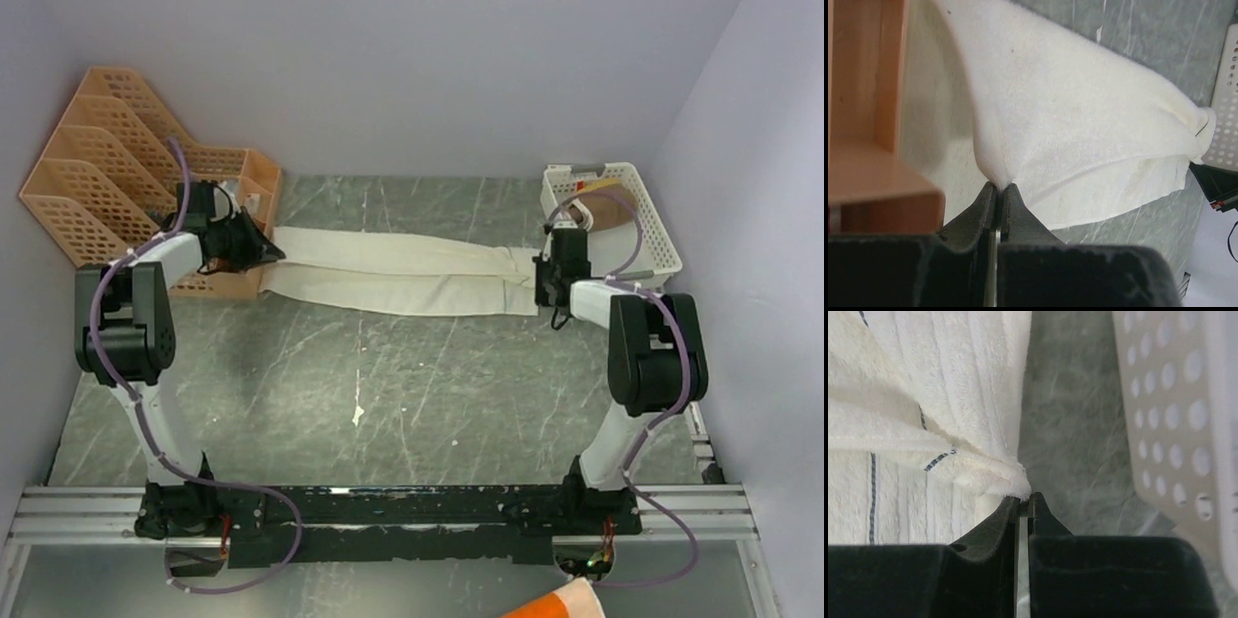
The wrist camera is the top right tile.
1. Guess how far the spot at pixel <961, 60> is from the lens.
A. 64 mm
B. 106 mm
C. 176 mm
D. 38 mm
C
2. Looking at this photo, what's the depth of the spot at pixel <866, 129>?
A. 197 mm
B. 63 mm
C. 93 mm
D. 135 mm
D
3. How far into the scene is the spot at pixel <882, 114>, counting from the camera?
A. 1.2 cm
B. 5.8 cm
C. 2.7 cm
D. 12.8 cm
D
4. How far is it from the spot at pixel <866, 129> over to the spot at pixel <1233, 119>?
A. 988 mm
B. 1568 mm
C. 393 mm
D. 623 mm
D
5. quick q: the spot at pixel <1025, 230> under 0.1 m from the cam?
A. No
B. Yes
B
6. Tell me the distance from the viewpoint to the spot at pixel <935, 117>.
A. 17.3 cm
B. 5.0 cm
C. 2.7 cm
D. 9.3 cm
A
